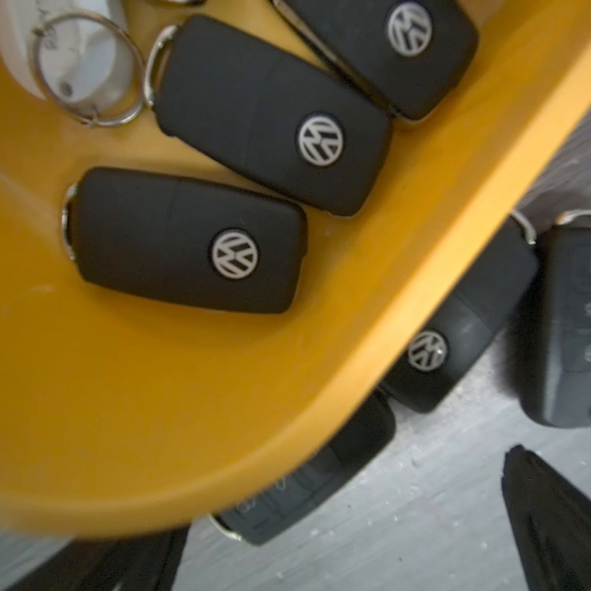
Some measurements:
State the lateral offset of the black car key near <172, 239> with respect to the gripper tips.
Left by 47 mm.
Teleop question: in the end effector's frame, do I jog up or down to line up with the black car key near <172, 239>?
Up.
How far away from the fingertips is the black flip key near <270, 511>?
32 mm.
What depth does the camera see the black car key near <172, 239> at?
89 mm.
